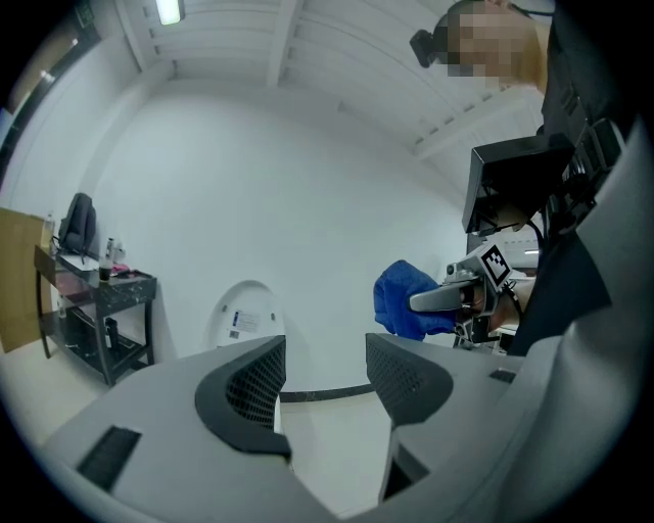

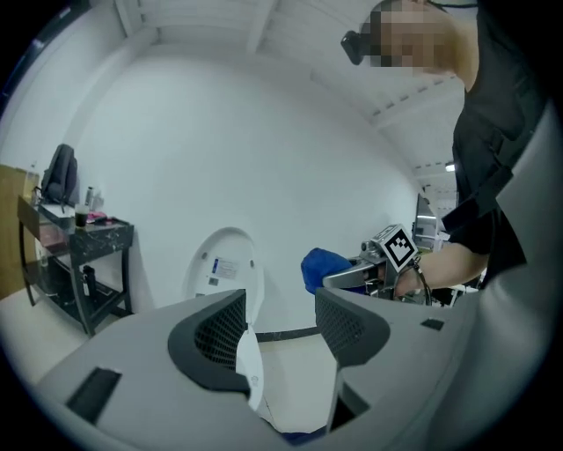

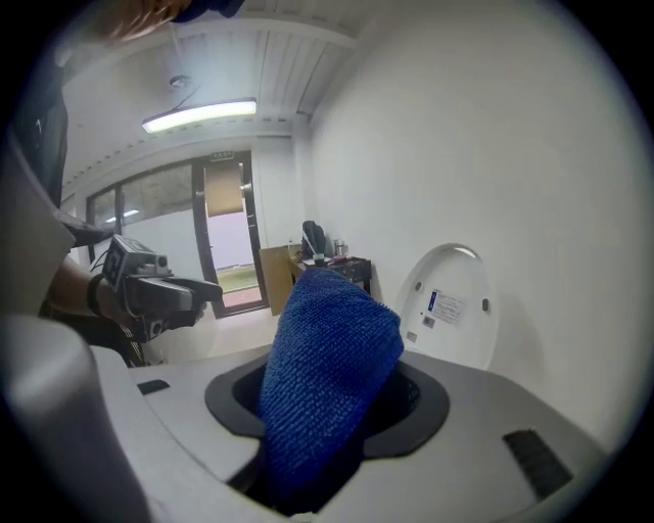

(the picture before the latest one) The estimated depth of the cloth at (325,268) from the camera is 22.8 cm.
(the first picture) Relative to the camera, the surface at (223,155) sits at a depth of 88.5 cm.
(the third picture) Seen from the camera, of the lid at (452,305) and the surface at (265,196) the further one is the surface at (265,196).
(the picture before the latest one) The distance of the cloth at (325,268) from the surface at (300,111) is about 146.0 cm.
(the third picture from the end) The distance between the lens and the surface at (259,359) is 7.8 cm.
